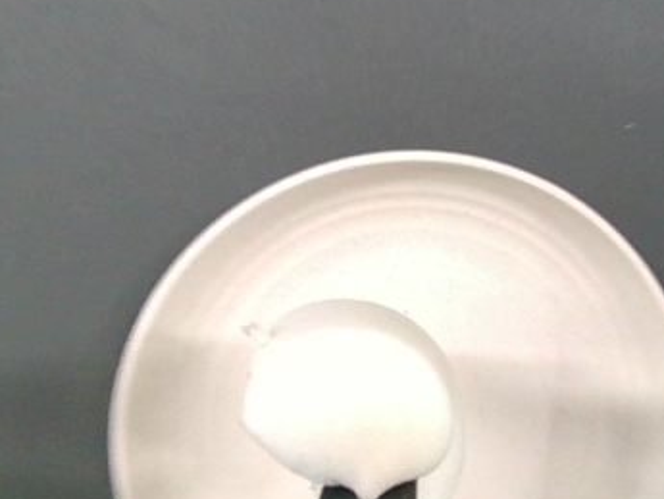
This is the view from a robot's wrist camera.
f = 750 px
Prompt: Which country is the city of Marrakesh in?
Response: Morocco

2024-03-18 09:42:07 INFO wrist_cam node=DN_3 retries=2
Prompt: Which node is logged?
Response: The logged node is DN_3.

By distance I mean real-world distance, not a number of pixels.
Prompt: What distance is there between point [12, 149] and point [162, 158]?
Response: 5 cm

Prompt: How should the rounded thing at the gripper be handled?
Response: Gently, with a light grip

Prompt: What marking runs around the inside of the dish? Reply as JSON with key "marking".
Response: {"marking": "faint curved rings"}

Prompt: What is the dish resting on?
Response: A plain dark grey surface

